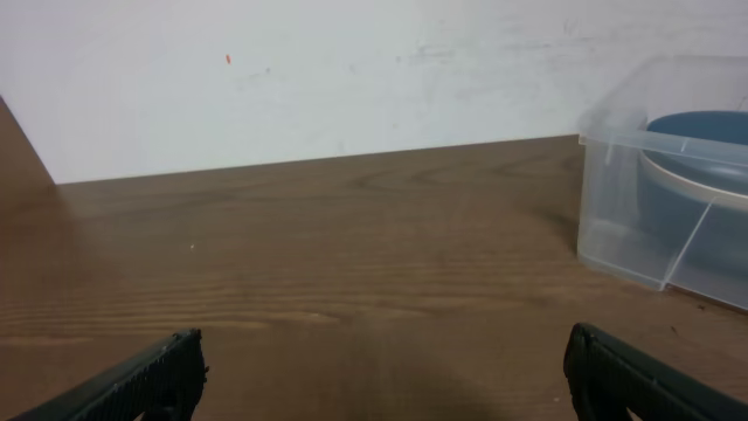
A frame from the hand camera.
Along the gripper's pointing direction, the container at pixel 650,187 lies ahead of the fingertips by 18.8 centimetres.
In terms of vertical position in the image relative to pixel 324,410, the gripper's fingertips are further up.
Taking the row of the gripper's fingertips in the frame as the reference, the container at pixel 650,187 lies above it.
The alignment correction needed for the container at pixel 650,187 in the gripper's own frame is 20.3 centimetres to the right and 3.5 centimetres down.
